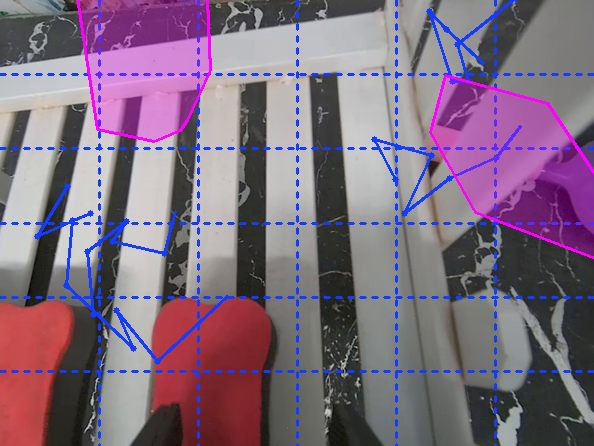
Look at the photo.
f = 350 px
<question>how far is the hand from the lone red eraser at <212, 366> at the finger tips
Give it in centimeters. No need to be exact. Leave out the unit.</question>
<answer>2</answer>
